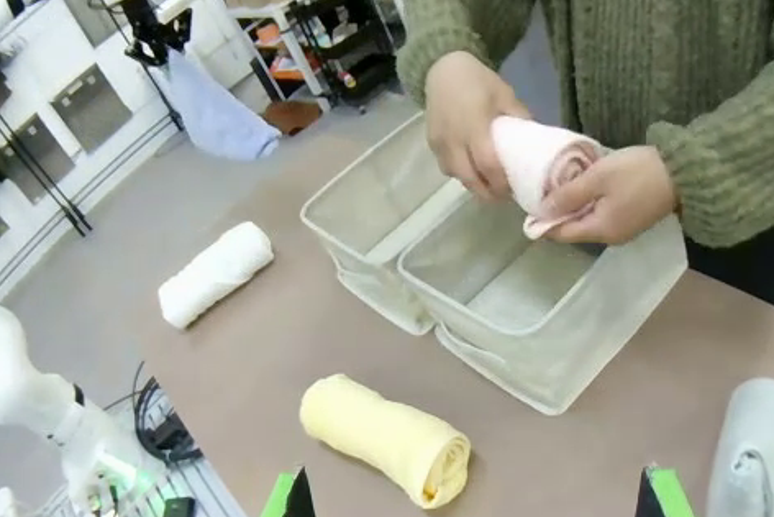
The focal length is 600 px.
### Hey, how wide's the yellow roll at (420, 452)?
~7.5 centimetres

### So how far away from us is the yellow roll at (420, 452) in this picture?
~57.8 centimetres

